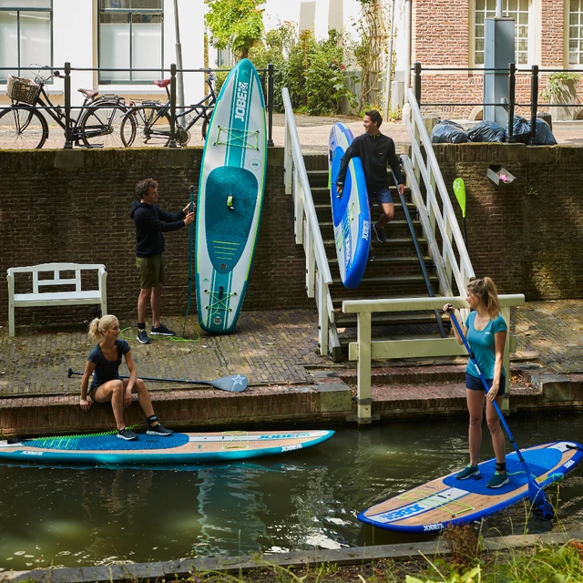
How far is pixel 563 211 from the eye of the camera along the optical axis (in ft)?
42.1

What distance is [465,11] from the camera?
67.9 feet

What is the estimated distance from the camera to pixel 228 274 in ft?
37.1

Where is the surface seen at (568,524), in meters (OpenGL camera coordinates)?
(1.89, -1.58, -6.70)

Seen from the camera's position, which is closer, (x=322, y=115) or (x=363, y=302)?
(x=363, y=302)

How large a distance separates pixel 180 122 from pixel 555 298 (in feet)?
19.7

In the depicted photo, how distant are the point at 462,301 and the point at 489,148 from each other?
13.7 feet

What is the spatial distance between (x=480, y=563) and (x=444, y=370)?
4748 millimetres

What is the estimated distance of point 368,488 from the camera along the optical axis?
7.50 meters

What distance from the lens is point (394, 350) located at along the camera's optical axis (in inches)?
361

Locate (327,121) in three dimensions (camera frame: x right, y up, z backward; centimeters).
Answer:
(74, 349, -2019)

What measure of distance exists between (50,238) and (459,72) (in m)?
11.8

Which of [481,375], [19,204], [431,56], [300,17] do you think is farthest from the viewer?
[300,17]

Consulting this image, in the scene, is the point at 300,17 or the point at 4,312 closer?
the point at 4,312

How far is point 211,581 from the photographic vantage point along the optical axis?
5113 mm

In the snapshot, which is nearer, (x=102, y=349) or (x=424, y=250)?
(x=102, y=349)

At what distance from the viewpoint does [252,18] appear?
23.3 m

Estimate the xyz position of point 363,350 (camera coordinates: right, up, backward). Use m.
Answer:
(0.66, -0.54, -9.03)

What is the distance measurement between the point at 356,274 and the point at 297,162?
2.00 metres

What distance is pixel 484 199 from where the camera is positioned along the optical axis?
12.7 metres

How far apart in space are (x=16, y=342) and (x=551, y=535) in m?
6.87

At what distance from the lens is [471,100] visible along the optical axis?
2095cm

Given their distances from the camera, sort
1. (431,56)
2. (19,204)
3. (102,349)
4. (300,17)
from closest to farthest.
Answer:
(102,349), (19,204), (431,56), (300,17)
